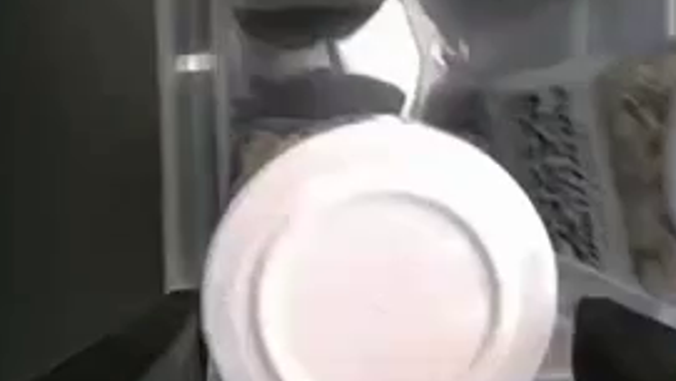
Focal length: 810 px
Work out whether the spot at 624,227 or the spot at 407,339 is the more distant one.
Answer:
The spot at 624,227.
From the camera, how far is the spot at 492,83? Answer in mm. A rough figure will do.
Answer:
198mm.
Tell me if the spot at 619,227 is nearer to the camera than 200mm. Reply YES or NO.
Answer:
YES.
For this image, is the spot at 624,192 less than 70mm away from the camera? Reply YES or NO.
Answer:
NO.
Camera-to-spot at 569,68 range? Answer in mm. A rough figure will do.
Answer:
147mm.
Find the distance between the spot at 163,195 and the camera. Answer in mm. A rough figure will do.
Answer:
206mm.
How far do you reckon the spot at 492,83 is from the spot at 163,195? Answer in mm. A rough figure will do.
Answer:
87mm.
